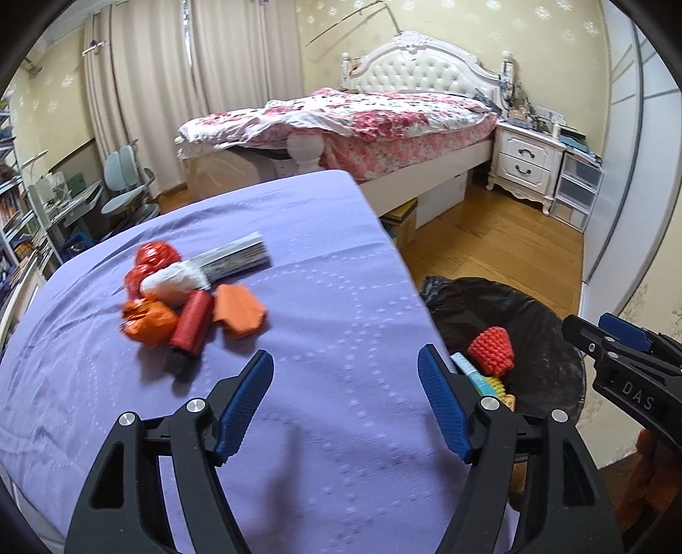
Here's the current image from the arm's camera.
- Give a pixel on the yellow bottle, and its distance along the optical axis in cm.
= Not in view.
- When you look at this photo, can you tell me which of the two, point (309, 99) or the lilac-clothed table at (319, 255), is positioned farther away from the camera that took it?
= point (309, 99)
